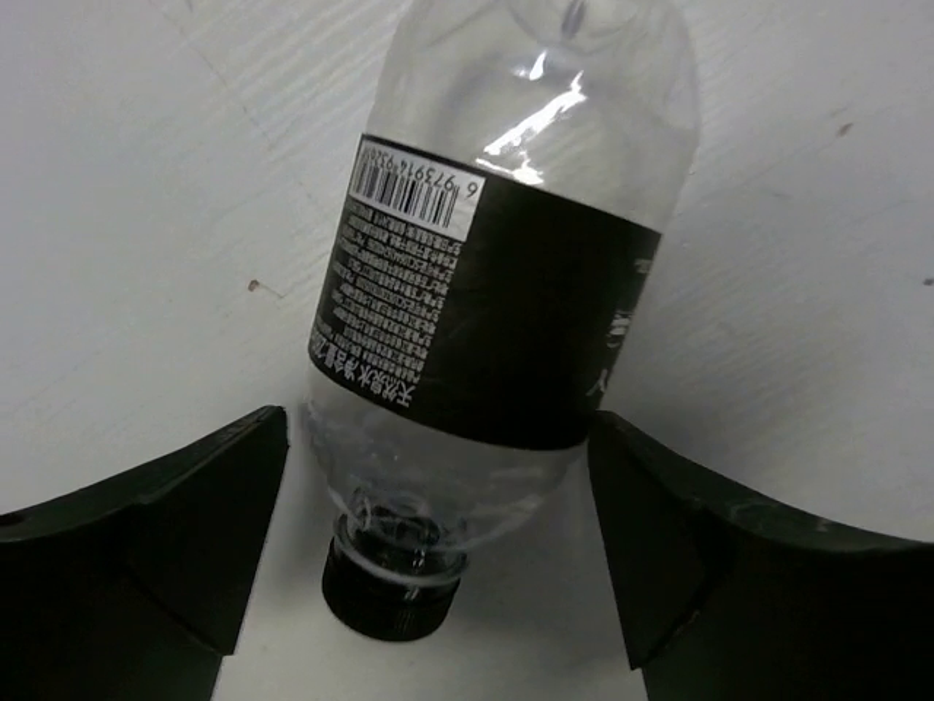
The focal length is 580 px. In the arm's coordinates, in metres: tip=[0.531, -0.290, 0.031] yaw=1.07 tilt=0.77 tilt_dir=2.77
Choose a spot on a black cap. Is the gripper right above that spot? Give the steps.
Black cap: pixel (390, 612)
Where the gripper would land: (435, 420)
Error right in the picture ~ -0.006 m
Error up in the picture ~ -0.037 m
Picture right, in the arm's axes = (cos(yaw), sin(yaw)) = (cos(1.07), sin(1.07)) = (0.480, 0.877)
Picture up, in the arm's axes = (-sin(yaw), cos(yaw)) = (-0.877, 0.480)
Move = error right * picture right + error up * picture up = -0.006 * (0.480, 0.877) + (-0.037) * (-0.877, 0.480) = (0.030, -0.023) m
Target = tip + move = (0.531, -0.290) + (0.030, -0.023) = (0.561, -0.313) m
Length of the move = sqrt(0.030**2 + (-0.023)**2) = 0.038 m
Lined up (within 0.02 m)? 0.038 >= 0.02, so no
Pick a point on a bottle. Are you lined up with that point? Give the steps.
Bottle: pixel (527, 149)
Where the gripper would land: (435, 420)
Error right in the picture ~ 0.023 m
Error up in the picture ~ 0.056 m
Picture right, in the arm's axes = (cos(yaw), sin(yaw)) = (cos(1.07), sin(1.07)) = (0.480, 0.877)
Picture up, in the arm's axes = (-sin(yaw), cos(yaw)) = (-0.877, 0.480)
Move = error right * picture right + error up * picture up = 0.023 * (0.480, 0.877) + 0.056 * (-0.877, 0.480) = (-0.038, 0.047) m
Target = tip + move = (0.531, -0.290) + (-0.038, 0.047) = (0.493, -0.243) m
Length of the move = sqrt((-0.038)**2 + 0.047**2) = 0.060 m
Lined up (within 0.02 m)? 0.060 >= 0.02, so no
